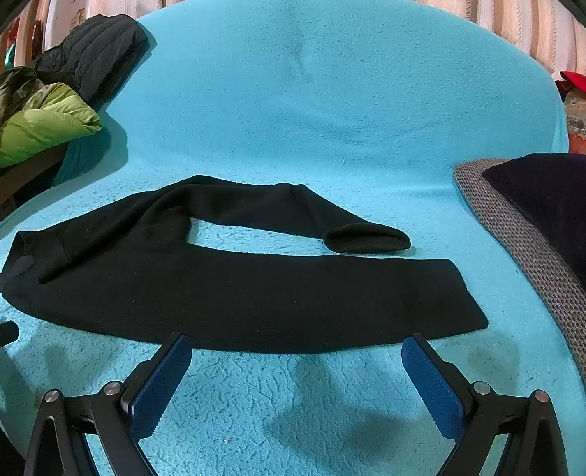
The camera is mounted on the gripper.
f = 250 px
Checking: how far is point <260, 412> from my camera right now, in inches?
Answer: 5.9 inches.
Which is nearest the camera out of point <368, 269> and point <452, 121>?
Answer: Point <368, 269>.
Hey, which is nearer the camera, point <453, 89> or point <313, 224>?
Answer: Point <313, 224>.
